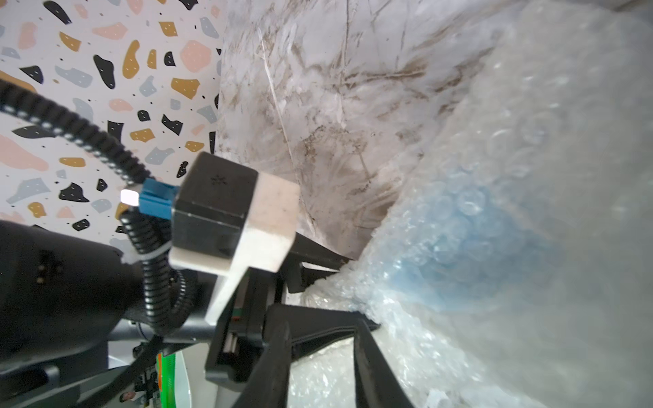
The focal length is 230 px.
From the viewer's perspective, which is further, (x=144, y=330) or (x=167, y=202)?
(x=144, y=330)

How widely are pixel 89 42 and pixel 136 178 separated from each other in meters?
0.512

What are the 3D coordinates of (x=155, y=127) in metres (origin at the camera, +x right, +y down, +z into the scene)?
(-0.365, -0.154, 0.501)

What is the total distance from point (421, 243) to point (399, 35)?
0.153 metres

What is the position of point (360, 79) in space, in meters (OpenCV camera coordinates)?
(0.034, -0.103, 0.203)

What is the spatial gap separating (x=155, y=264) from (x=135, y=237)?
0.59 inches

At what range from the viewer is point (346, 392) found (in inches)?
5.65

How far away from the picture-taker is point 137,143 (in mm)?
494

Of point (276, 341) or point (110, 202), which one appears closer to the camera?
point (276, 341)

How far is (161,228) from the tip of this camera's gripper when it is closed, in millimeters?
86

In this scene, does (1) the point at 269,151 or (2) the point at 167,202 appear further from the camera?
(1) the point at 269,151

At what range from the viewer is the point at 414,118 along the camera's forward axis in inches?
6.60

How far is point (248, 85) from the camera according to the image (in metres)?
0.370

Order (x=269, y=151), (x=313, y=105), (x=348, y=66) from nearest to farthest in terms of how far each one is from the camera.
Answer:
(x=348, y=66)
(x=313, y=105)
(x=269, y=151)

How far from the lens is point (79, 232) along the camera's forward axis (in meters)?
0.498

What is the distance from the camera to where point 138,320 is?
0.136 metres

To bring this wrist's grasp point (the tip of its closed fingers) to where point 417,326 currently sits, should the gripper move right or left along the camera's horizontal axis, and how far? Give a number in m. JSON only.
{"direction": "right", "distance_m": 0.048}

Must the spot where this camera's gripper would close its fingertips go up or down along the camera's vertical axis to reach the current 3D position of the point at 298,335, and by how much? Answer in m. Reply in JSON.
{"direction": "down", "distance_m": 0.019}

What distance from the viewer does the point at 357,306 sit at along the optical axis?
0.145 metres

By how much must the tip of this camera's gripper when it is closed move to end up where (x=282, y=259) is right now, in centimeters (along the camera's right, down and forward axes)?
(-1.8, -2.8, 0.1)

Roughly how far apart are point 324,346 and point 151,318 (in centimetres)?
9.5

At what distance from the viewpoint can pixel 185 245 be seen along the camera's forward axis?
9.2cm

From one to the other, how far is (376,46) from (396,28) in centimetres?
1.9

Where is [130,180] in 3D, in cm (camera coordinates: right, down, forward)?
(-7.9, -0.9, 9.4)

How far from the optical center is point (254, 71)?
35.3 centimetres

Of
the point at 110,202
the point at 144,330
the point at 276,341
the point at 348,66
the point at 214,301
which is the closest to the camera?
the point at 276,341

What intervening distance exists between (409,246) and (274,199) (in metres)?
0.066
